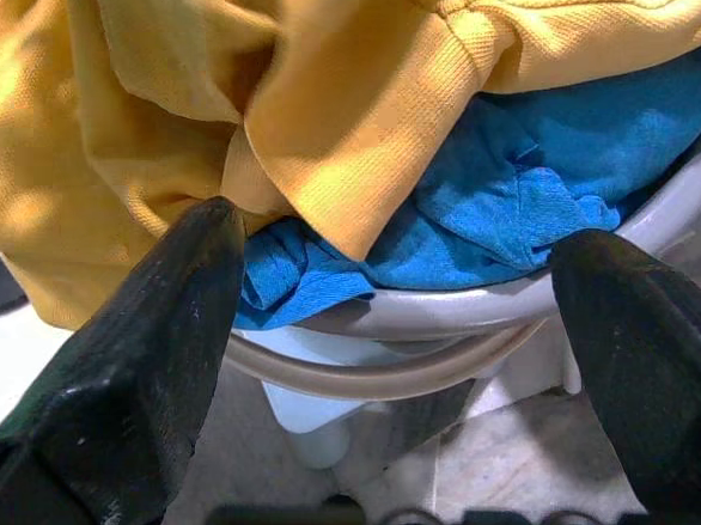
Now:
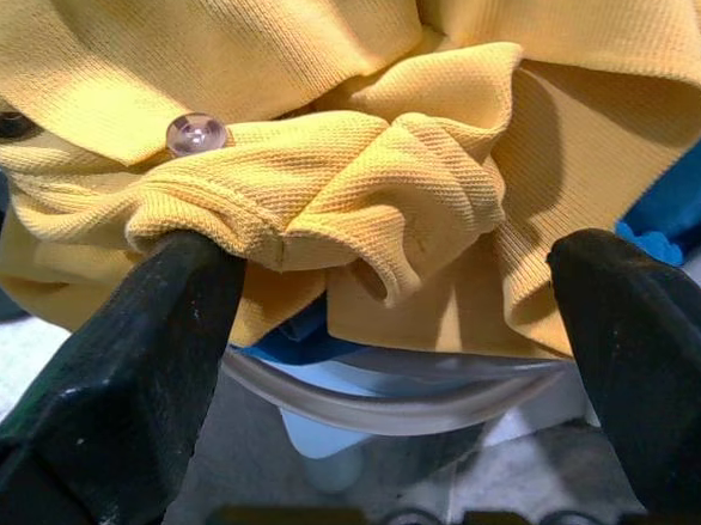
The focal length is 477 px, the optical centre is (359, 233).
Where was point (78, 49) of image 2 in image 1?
moved
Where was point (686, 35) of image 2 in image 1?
moved
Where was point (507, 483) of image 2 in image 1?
[490, 452]
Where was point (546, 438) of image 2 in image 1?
[526, 407]
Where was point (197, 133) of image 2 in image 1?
moved
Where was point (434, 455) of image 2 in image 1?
[419, 427]
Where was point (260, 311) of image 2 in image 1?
hidden
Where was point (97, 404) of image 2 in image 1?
on the gripper
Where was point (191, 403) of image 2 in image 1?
on the gripper
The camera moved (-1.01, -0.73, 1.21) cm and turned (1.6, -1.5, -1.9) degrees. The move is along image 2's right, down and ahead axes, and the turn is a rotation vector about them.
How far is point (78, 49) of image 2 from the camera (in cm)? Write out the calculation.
In image 1: it moved, so can't triangulate
Estimated depth ≈ 10.3 cm
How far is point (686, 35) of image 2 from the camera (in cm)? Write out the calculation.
In image 1: it moved, so can't triangulate
Estimated depth ≈ 8.2 cm
